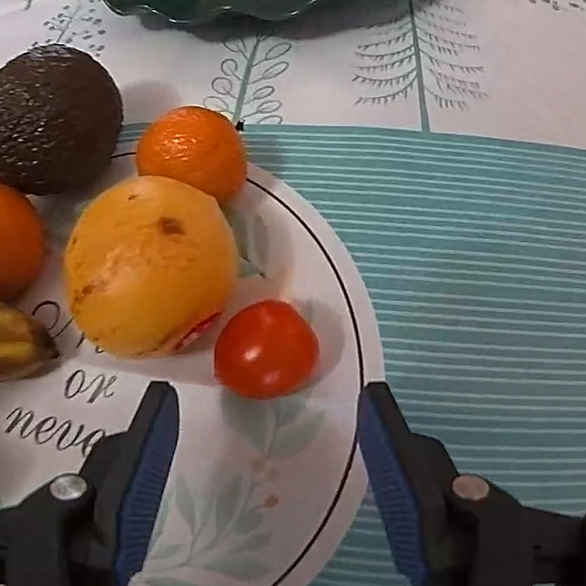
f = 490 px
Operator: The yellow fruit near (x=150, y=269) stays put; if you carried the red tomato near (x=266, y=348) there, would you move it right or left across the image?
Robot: left
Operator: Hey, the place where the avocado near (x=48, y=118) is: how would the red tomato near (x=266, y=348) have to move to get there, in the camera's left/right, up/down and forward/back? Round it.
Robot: 3 in left, 3 in up, 1 in forward
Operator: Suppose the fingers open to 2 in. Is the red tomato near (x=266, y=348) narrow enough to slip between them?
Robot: yes
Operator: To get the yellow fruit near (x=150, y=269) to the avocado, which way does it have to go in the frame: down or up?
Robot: up
